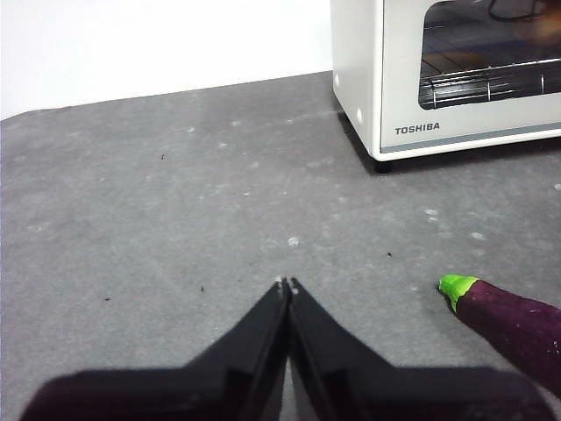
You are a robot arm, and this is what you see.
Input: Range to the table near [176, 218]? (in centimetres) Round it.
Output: 39 centimetres.
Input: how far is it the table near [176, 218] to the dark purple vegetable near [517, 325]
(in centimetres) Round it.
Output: Close to 29 centimetres.
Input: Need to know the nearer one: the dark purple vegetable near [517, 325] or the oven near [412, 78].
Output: The dark purple vegetable is closer.
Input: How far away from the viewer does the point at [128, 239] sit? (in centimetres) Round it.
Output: Roughly 37 centimetres.
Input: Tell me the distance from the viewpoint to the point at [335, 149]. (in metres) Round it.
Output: Close to 0.47 metres.
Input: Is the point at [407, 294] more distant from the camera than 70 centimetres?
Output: No
